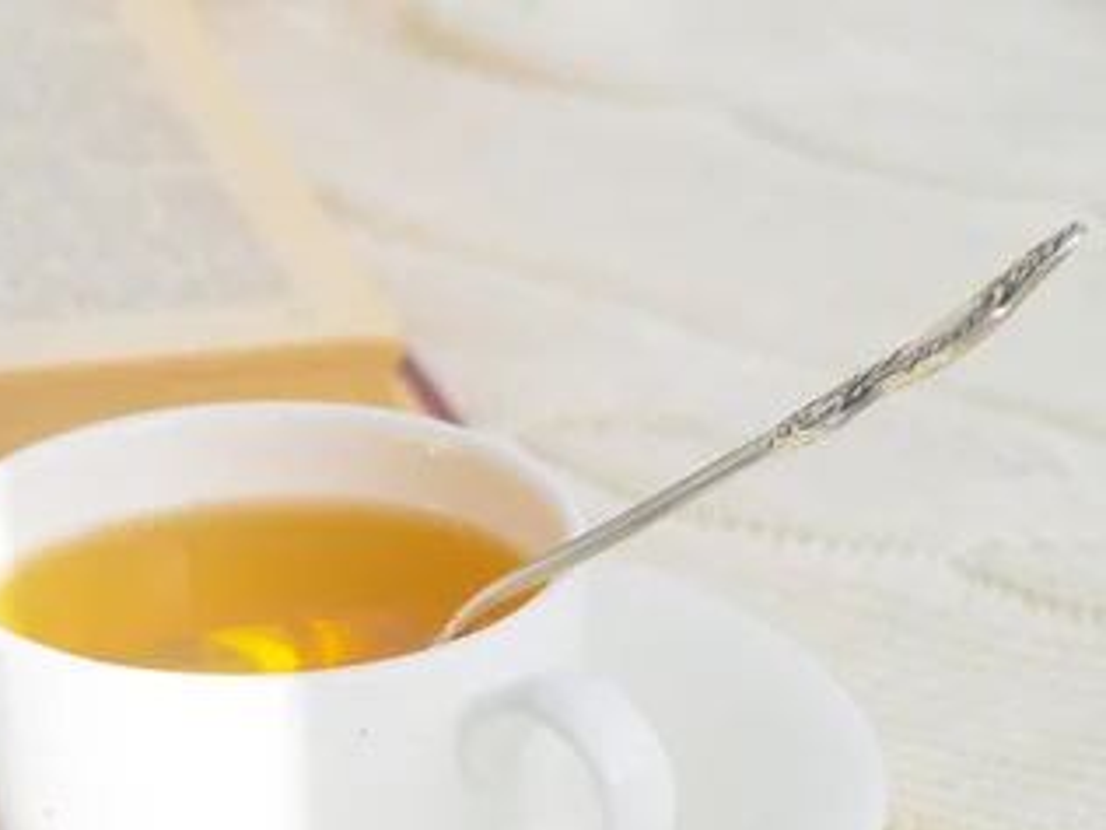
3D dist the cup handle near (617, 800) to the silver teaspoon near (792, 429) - 4.9 centimetres.
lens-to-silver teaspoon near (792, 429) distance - 43.5 centimetres.
